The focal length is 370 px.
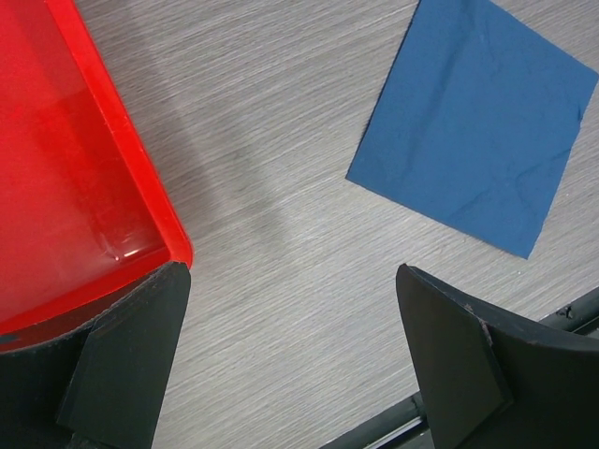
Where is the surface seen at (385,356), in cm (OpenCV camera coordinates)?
(7.9, 12.2, 34.4)

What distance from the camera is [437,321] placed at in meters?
0.109

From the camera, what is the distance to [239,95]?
0.983 feet

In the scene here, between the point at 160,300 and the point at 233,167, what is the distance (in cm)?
20.0

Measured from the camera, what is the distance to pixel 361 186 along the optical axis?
326 mm

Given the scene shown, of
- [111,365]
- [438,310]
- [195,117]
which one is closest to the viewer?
[111,365]

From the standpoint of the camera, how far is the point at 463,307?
96 millimetres

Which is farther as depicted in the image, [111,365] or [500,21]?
[500,21]

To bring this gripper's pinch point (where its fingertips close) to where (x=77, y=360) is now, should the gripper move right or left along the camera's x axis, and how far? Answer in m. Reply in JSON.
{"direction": "left", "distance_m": 0.042}

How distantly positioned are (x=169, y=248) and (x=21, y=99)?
17.2 cm

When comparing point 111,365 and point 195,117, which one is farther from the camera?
point 195,117

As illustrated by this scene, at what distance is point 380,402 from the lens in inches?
13.67

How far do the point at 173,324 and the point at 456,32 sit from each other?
34.3cm

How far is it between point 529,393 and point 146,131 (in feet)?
0.969

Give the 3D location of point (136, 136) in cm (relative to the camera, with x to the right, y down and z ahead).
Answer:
(-9.7, -5.4, 21.6)

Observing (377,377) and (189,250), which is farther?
(377,377)

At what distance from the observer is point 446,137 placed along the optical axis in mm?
334

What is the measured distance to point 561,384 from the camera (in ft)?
0.191

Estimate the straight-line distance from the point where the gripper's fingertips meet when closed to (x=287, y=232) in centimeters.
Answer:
16.8

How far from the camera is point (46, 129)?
27.3 cm

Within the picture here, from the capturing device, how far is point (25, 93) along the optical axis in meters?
0.269

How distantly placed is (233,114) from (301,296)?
0.542ft

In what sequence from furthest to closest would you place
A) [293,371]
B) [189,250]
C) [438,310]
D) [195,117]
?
[293,371] → [195,117] → [189,250] → [438,310]

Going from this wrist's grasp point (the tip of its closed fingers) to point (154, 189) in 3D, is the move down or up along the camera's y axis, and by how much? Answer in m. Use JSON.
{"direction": "up", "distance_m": 0.040}

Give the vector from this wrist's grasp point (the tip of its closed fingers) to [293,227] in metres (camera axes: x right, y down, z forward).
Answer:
(-0.003, -0.017, 0.168)

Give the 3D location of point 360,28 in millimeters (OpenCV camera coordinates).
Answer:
(52, -170, 313)

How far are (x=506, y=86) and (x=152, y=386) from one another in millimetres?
378
